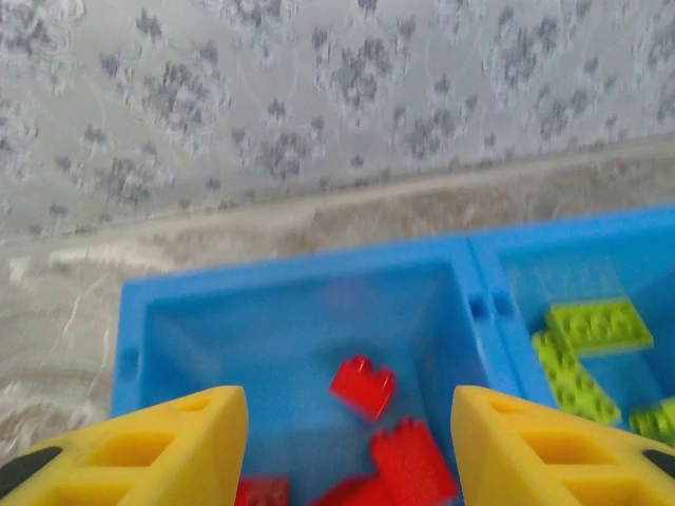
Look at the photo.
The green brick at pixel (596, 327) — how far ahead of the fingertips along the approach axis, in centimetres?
15.1 centimetres

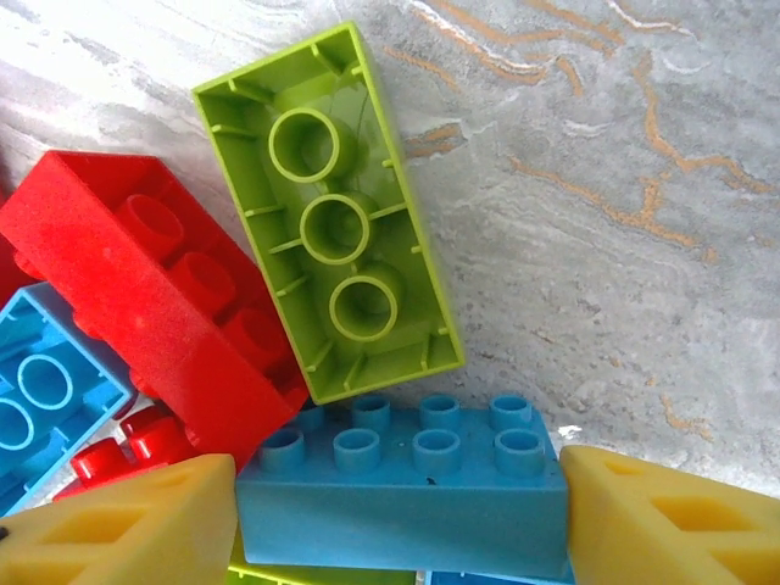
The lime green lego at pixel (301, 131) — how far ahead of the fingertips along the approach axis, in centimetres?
3.2 centimetres

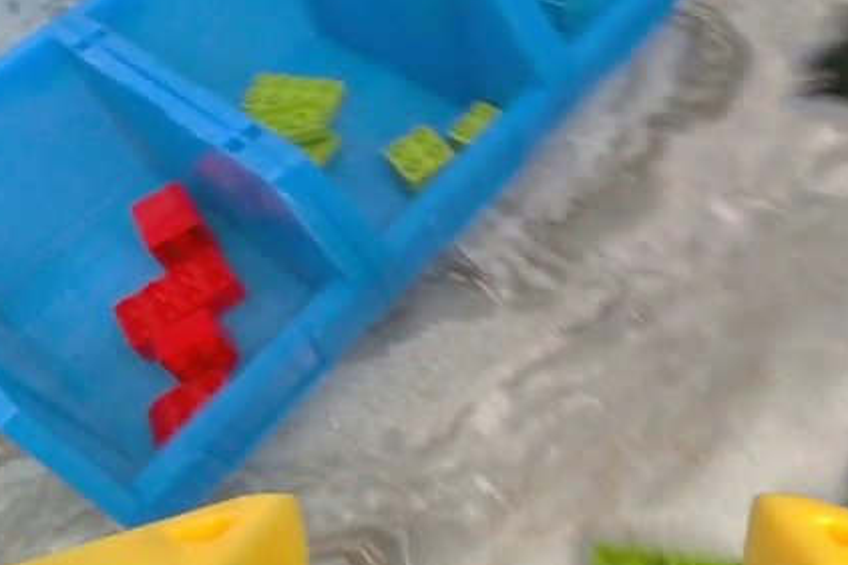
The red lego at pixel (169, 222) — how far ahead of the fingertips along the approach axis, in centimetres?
33.3 centimetres

